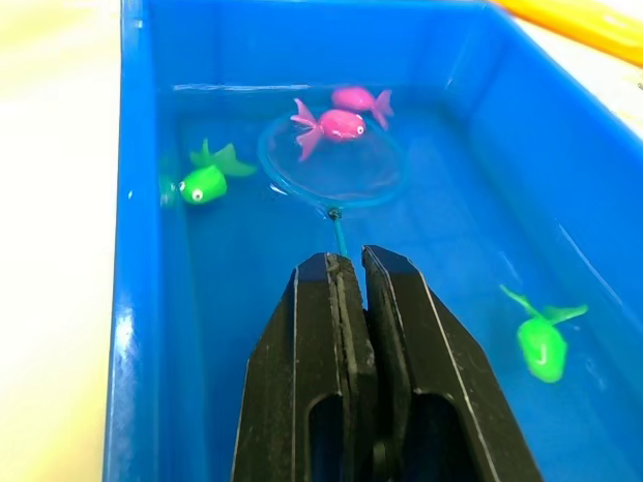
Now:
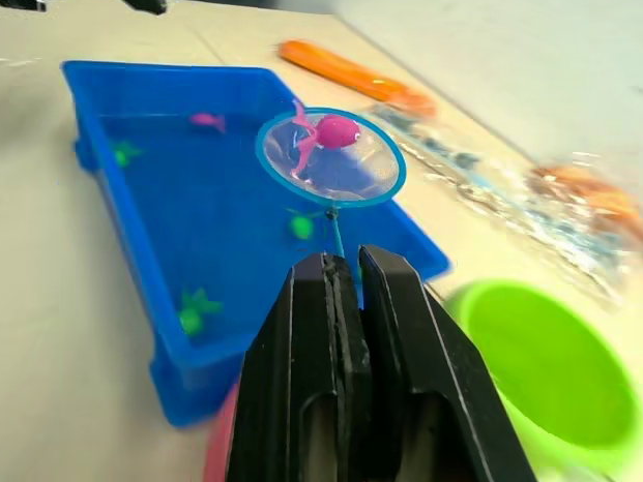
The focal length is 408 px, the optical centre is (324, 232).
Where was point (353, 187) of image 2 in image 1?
moved
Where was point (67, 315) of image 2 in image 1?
out of view
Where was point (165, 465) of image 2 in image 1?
out of view
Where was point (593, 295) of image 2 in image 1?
out of view
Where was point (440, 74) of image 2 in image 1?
out of view
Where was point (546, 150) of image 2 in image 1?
out of view
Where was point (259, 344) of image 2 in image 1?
on the gripper
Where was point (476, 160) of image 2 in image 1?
out of view
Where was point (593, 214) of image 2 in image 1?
out of view
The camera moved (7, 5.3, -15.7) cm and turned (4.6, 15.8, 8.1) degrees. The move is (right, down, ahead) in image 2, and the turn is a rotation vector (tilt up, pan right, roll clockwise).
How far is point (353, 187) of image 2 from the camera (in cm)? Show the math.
In image 1: it moved, so can't triangulate
Estimated depth ≈ 18.1 cm
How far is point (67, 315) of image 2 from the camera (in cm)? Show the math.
In image 1: out of view, so can't triangulate
Estimated depth ≈ 23.7 cm
